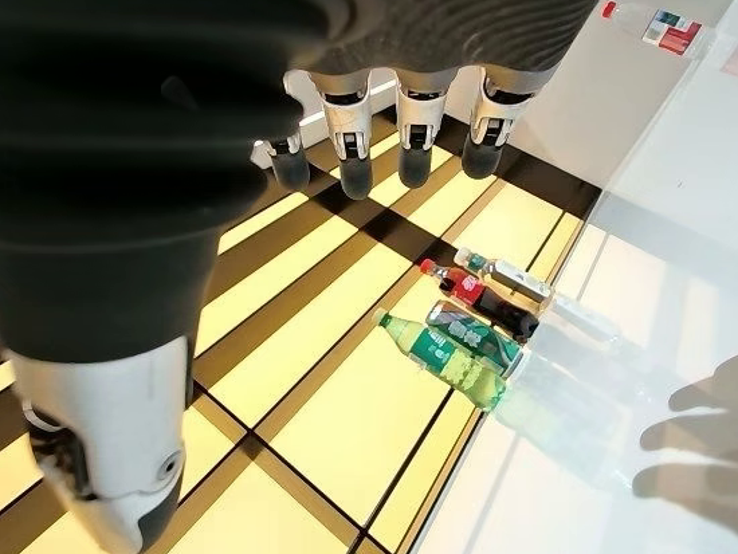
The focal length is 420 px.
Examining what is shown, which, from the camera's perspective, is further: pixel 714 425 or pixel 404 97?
pixel 714 425

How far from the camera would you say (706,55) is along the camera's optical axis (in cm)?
85.0

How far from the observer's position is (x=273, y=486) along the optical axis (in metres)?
0.59

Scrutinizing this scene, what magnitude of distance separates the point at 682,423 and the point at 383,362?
22.17 inches

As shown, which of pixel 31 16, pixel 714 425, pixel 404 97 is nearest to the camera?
pixel 31 16

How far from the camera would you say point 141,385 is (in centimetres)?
6.4

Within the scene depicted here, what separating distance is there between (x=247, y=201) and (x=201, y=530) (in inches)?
24.32

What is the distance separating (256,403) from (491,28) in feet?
2.21

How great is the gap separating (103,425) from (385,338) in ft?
2.45

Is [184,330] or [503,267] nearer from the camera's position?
[184,330]

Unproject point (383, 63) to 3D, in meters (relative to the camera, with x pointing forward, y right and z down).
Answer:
(0.084, 0.003, -0.041)

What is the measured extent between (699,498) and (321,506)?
504 millimetres

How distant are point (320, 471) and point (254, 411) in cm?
14.0

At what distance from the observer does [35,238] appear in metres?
0.05

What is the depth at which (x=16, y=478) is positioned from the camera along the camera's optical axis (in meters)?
0.54

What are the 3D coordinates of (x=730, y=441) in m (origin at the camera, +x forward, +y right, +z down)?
(0.200, 0.167, 0.077)

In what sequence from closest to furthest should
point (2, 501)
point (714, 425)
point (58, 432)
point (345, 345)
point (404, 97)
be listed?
point (58, 432) → point (404, 97) → point (714, 425) → point (2, 501) → point (345, 345)

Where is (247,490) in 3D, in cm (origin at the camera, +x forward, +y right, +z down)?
(58.2, -17.0, 29.9)

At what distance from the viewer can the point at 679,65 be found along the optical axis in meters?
0.88

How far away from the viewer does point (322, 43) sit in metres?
0.06

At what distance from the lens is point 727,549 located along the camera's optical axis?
0.17 meters

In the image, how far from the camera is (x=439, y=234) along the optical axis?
3.383 ft

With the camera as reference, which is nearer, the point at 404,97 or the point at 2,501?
the point at 404,97
